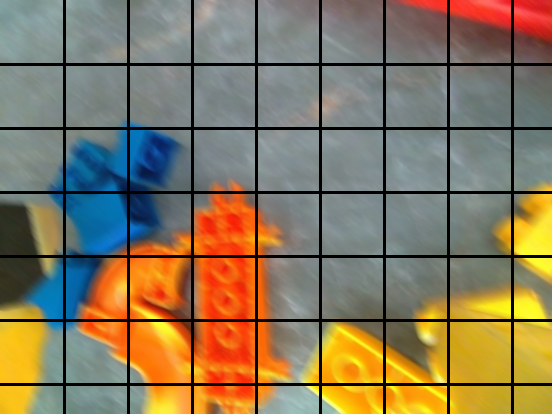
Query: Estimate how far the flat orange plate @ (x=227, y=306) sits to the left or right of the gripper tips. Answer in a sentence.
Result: The arm's lateral step to align the jaws with the flat orange plate @ (x=227, y=306) is 0.007 metres left.
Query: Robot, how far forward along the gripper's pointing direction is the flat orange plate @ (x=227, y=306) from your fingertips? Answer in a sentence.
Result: The gripper's remaining advance to be level with the flat orange plate @ (x=227, y=306) is 0.083 metres.
